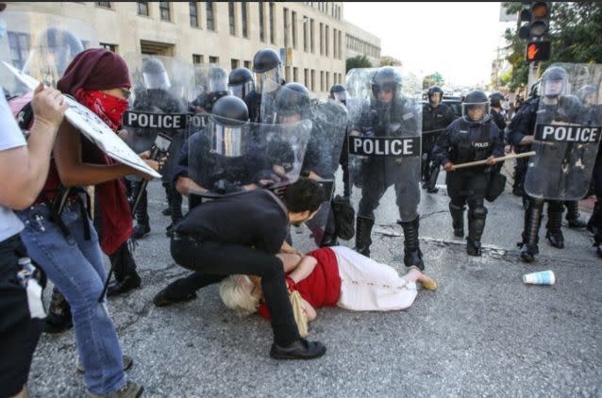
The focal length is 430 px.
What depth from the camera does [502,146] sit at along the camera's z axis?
14.7ft

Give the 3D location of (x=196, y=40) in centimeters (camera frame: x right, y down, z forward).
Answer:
(-606, -925, 2489)

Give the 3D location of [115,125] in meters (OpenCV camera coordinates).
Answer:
(-0.98, -0.39, 2.26)

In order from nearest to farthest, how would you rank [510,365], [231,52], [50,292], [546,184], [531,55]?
[510,365], [50,292], [546,184], [531,55], [231,52]

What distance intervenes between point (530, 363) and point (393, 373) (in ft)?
2.75

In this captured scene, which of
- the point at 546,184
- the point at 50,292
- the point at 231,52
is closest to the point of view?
the point at 50,292

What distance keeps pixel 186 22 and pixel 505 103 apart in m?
17.3

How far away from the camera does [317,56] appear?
45.8 metres

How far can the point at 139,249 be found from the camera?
4.54 m

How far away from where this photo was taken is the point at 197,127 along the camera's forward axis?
3.45 m

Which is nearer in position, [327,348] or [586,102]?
[327,348]

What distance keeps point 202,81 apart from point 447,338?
4770 millimetres

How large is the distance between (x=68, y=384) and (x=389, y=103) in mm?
3125

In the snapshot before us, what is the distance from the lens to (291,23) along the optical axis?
127 ft

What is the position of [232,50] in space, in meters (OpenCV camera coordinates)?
(-4.56, -9.91, 28.53)

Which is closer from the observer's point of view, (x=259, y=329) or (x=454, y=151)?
(x=259, y=329)

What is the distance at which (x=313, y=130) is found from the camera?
3682 millimetres

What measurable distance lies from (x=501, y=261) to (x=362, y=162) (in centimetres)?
171

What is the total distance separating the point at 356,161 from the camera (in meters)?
4.07

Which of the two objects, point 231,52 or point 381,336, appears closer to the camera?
point 381,336

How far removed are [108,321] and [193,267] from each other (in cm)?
64

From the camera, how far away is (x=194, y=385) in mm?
2377

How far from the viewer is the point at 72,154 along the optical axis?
6.12 feet
